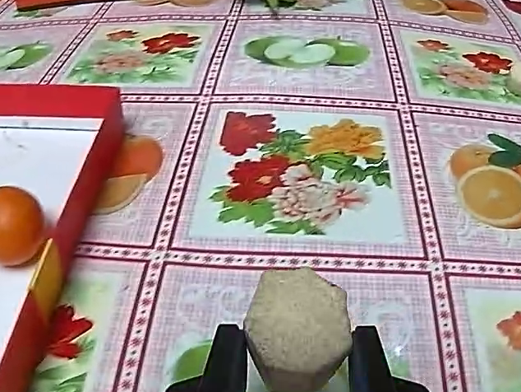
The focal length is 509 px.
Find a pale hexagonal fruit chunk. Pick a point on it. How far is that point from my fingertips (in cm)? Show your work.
Where the fingertips would meet: pixel (295, 341), depth ≈ 13.1 cm
Pale hexagonal fruit chunk: pixel (298, 333), depth ≈ 11.3 cm
Forward = object depth - fingertip depth = 11.3 - 13.1 = -1.8 cm
Right of the fingertips ≈ 0.0 cm
Down from the fingertips ≈ -0.7 cm
Straight-line distance = √(forward² + right² + down²) = √((-1.8)² + 0.0² + (-0.7)²) = 1.9 cm
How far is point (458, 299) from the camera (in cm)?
20.4
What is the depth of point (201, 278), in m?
0.21
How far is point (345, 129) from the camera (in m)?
0.28
